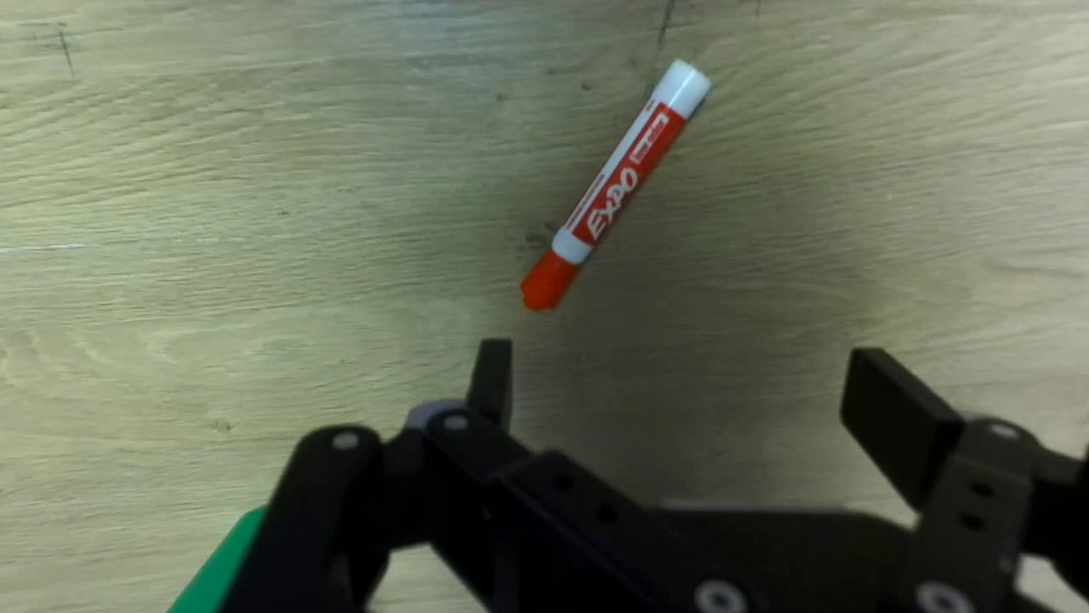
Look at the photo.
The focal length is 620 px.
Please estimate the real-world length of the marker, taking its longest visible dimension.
~5 inches
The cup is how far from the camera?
~11 inches
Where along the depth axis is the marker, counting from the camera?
~10 inches
